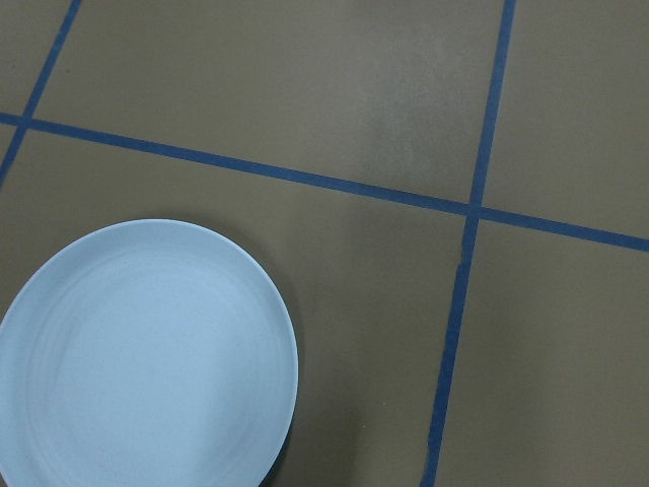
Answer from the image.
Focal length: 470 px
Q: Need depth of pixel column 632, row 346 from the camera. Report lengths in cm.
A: 34.8 cm.
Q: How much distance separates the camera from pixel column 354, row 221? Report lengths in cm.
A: 38.2 cm.
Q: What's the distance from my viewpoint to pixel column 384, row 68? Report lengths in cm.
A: 41.3 cm.
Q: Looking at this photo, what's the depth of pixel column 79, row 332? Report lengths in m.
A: 0.364 m.
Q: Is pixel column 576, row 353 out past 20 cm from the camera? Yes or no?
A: Yes.
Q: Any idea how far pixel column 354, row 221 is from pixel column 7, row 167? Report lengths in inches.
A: 12.1 in.
